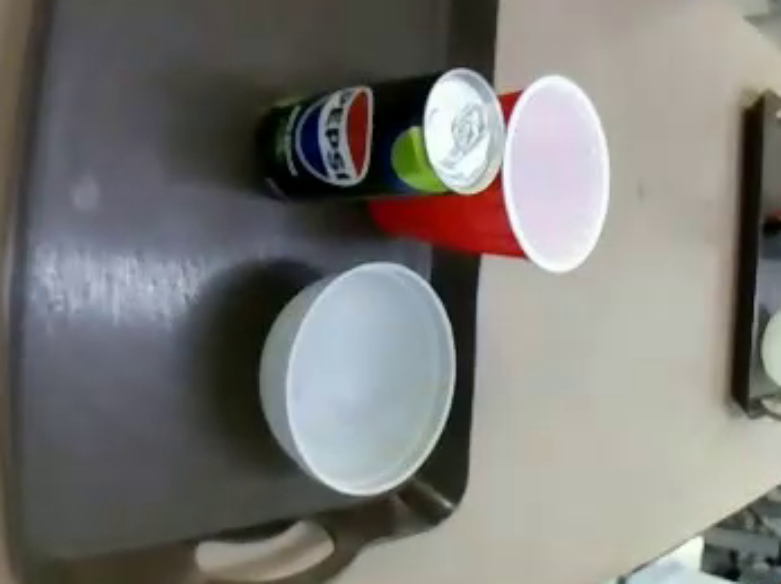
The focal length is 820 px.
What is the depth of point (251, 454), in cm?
40.3
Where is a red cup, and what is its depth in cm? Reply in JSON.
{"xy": [547, 204], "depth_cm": 42.9}
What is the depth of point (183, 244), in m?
0.359
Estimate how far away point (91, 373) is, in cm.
32.6
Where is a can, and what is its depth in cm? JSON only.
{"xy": [405, 136], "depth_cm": 31.9}
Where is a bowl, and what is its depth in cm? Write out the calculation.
Position in the image: (360, 368)
Edges: (357, 267), (357, 494)
Apparent size = 494 − 267 = 227 px
Physical size ≈ 11.5 cm
Distance = focal length × physical size / apparent size = 820 × 11.5 / 227 = 41.5 cm
